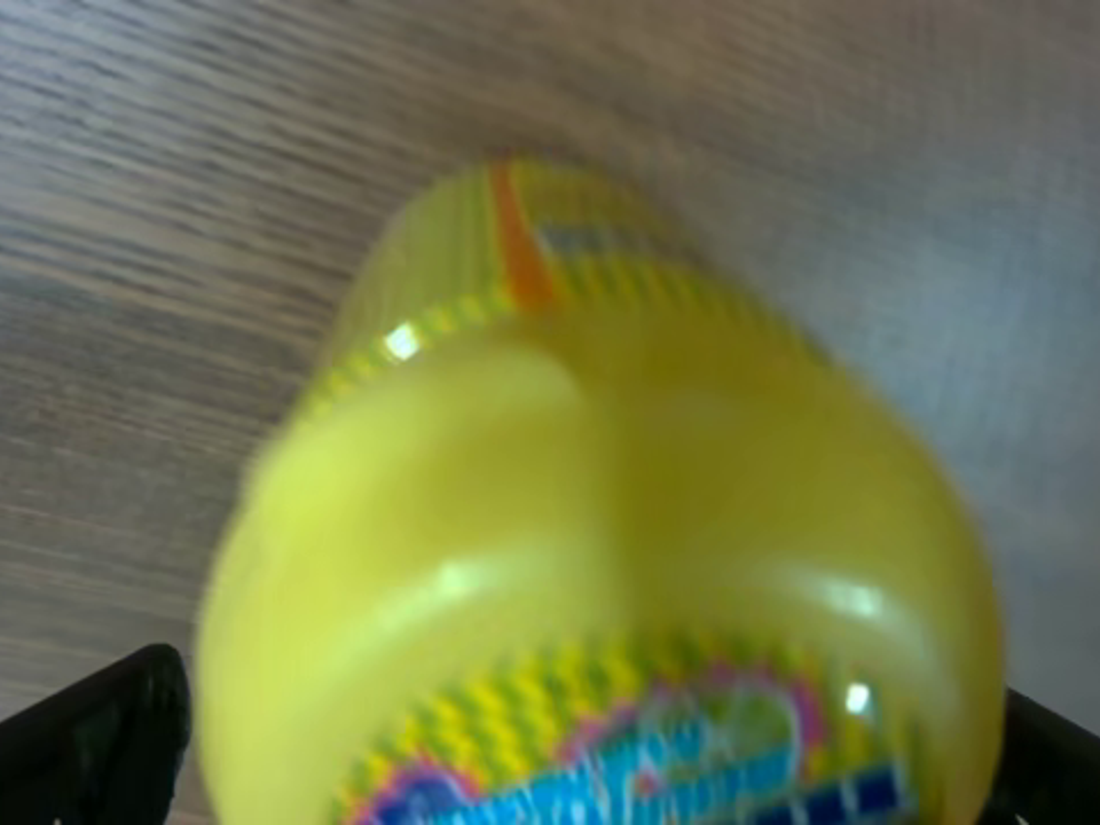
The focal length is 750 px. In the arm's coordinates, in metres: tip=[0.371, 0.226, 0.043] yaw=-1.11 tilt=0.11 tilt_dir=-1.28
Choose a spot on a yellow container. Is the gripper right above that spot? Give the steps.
Yellow container: pixel (601, 599)
Spot straight below the gripper: (516, 473)
Offset right in the image ~ 0.003 m
Offset up in the image ~ 0.030 m (measured parallel to the ground, though from here the point appears below the landing spot)
Image right, in the arm's axes = (cos(yaw), sin(yaw)) = (cos(-1.11), sin(-1.11)) = (0.445, -0.896)
Image up, in the arm's axes = (-sin(yaw), cos(yaw)) = (0.896, 0.445)
Move = offset right * image right + offset up * image up = 0.003 * (0.445, -0.896) + 0.030 * (0.896, 0.445) = (0.028, 0.011) m
Goal = tip + move = (0.371, 0.226) + (0.028, 0.011) = (0.399, 0.237) m
Distance to move = sqrt(0.028**2 + 0.011**2) = 0.030 m
Lined up (within 0.02 m)? 0.030 >= 0.02, so no
